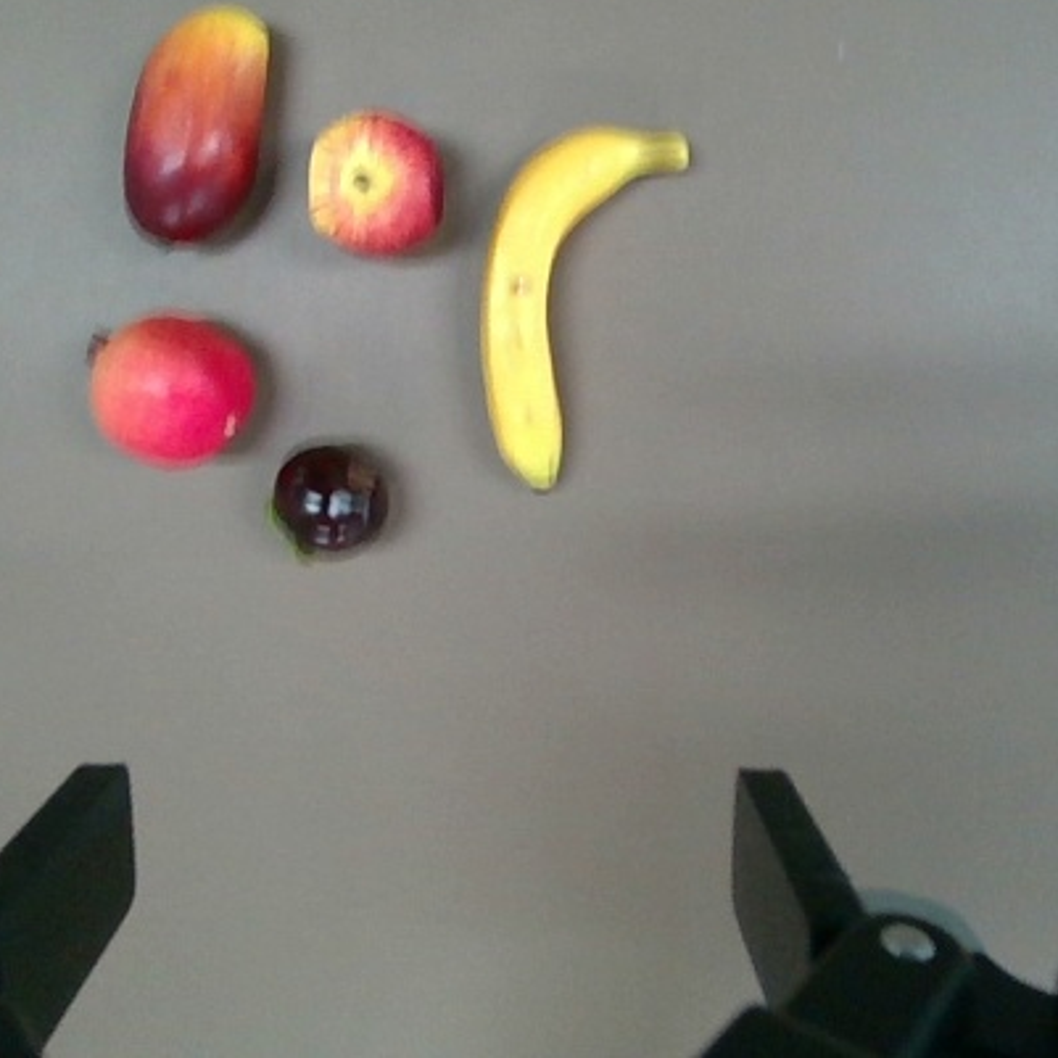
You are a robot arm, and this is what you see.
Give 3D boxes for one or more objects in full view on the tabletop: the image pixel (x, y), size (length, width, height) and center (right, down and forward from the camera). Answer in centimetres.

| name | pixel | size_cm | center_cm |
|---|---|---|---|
| red apple | [196, 114] | [11.6, 6.0, 5.5] | [-16.3, -20.1, 49.9] |
| red apple | [167, 389] | [7.5, 7.4, 6.5] | [-17.6, -7.3, 52.2] |
| yellow banana | [576, 172] | [18.8, 7.4, 3.7] | [1.2, -12.0, 52.0] |

